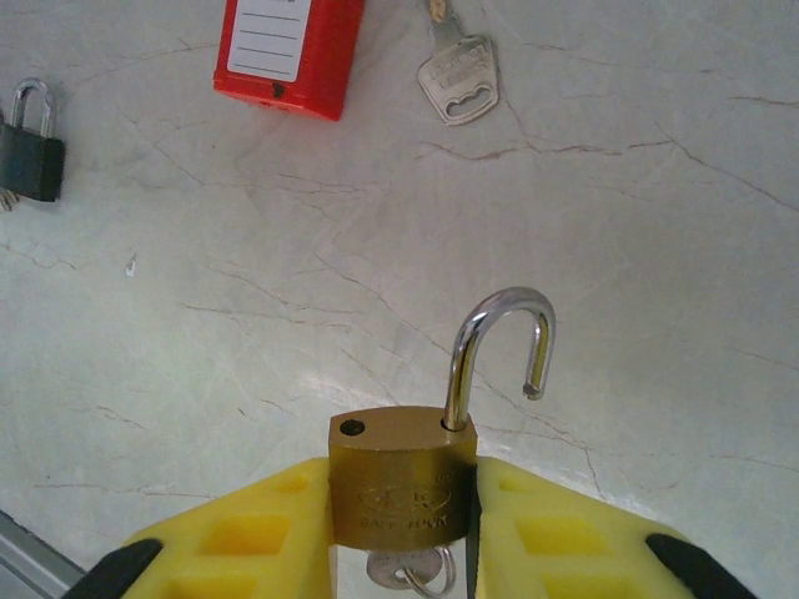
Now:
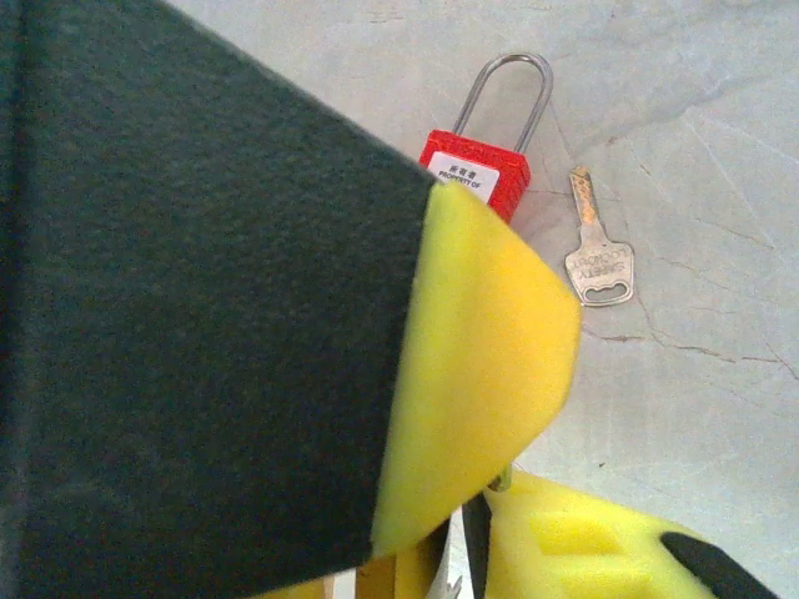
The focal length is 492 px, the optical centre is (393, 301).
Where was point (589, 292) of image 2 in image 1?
[451, 107]
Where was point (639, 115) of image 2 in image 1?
out of view
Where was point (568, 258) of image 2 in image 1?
[422, 71]
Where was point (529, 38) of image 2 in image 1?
out of view
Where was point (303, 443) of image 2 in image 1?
out of view
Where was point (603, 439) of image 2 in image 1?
[487, 276]
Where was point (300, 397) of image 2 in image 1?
out of view
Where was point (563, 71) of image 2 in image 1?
out of view
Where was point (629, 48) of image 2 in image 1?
out of view
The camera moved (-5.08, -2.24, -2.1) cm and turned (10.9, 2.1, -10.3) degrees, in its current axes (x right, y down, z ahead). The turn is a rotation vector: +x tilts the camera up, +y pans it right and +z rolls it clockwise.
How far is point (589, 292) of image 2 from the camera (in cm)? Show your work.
In image 1: (451, 107)
Lens distortion: small
Corrected for the turn = (451, 107) rotated by (-10.9, -2.1, 10.3) degrees = (454, 220)
Parallax in x = 454 - 589 = -135 px
Pixels from centre = 454 - 393 = 61 px
Depth = (focal length * move right - pixels from centre * move ahead) / parallax = (492 * (-5.08) - 61 * (-2.1)) / (-135) = (-2499.36 - (-128.1)) / (-135) = -2371.26 / (-135) = 17.6 cm
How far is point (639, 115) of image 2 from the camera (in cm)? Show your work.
In image 1: out of view, so can't triangulate
Estimated depth ~ 17.8 cm
